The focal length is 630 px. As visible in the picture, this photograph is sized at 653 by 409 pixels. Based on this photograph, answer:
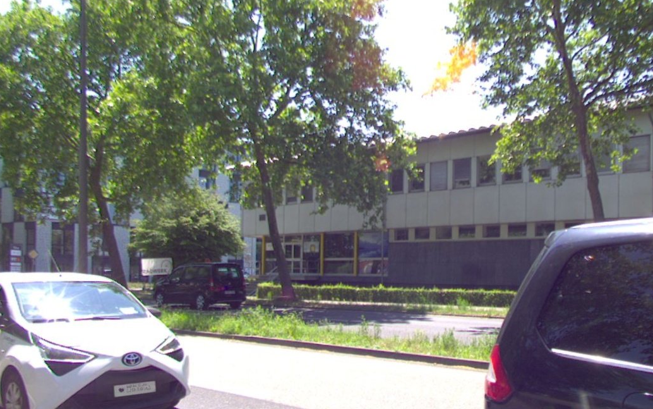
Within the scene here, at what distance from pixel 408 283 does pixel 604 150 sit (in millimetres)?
16545

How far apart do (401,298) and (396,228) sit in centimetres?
692

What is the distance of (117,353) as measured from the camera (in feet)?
21.2

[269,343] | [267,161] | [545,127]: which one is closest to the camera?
[269,343]

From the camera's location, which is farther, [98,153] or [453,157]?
[98,153]

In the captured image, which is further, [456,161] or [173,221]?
[173,221]

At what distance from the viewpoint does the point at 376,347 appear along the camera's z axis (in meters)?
11.5

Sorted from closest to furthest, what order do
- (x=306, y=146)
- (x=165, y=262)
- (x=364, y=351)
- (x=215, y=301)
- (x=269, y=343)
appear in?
(x=364, y=351), (x=269, y=343), (x=215, y=301), (x=306, y=146), (x=165, y=262)

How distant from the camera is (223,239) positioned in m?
50.8

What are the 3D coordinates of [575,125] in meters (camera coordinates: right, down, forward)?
(7.91, -2.45, 19.56)

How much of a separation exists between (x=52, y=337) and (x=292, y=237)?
35497mm

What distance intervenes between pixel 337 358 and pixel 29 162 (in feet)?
99.9

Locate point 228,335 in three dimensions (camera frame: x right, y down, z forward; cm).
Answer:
(-213, 282, 1392)

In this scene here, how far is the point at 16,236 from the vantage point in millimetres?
71100

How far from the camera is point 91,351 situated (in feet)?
20.6

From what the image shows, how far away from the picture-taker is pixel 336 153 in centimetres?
2505

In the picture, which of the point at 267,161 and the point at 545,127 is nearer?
the point at 545,127

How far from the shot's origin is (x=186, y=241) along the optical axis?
49.8 metres

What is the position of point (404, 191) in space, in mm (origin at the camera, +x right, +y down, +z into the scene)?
(4436, -692, 35310)

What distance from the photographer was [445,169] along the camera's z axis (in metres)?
33.4

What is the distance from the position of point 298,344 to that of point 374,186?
13.2 m

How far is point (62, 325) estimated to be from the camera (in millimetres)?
6645

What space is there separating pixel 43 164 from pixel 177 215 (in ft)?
48.5
